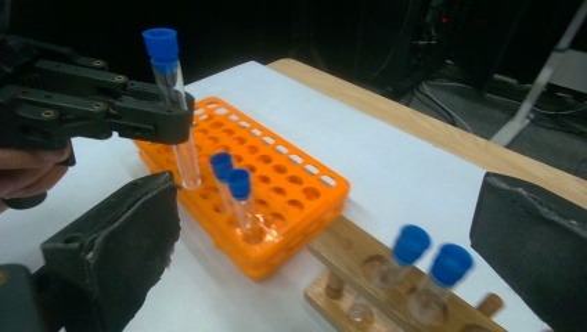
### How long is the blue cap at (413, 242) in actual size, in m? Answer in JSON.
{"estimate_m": 0.021}

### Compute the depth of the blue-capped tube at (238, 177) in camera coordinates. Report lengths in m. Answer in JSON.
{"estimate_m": 0.206}

